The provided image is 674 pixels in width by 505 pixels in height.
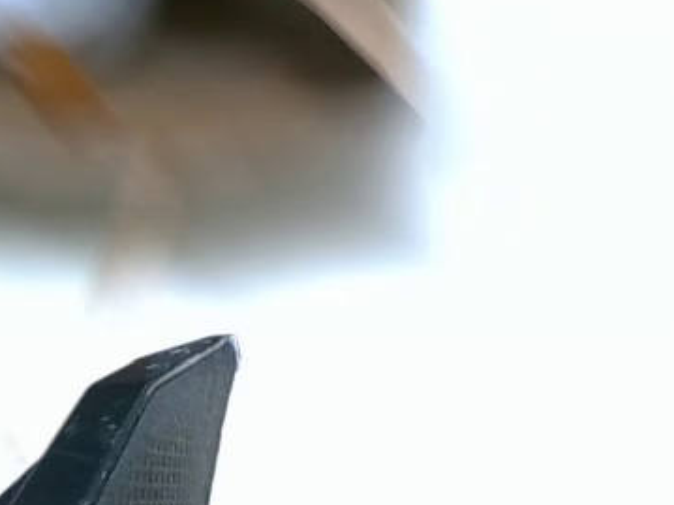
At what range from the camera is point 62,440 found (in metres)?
0.071

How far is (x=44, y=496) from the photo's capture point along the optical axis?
2.55 inches

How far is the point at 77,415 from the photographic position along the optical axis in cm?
7.4

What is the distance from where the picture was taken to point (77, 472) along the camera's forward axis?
67 millimetres

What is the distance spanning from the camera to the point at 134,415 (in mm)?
73

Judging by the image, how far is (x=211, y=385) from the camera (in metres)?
0.094

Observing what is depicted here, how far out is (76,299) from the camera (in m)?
0.212

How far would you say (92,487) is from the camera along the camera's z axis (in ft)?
0.213
